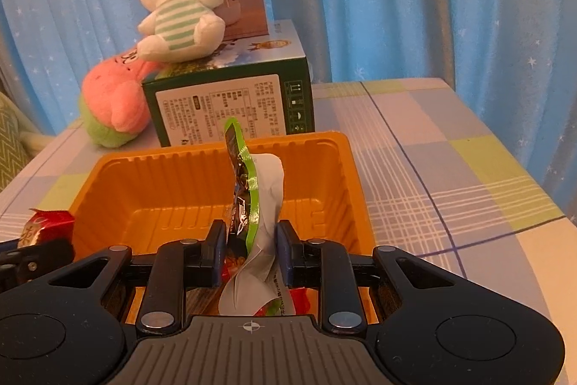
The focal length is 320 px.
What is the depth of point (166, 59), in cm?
38.5
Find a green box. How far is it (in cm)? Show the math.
Position in the image: (255, 79)
Endpoints: (144, 93), (309, 74)
Apparent size = √((309 - 144)² + (93 - 74)²) = 166 px
Physical size ≈ 20.1 cm
Depth = focal length × physical size / apparent size = 320 × 20.1 / 166 = 38.7 cm
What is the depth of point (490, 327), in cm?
4.4
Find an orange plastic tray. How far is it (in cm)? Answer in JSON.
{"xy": [143, 201], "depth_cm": 35.6}
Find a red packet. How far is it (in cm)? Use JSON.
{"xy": [46, 226], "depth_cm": 16.6}
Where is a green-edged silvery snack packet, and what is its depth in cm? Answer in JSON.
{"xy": [255, 284], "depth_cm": 12.3}
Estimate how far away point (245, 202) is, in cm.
13.7
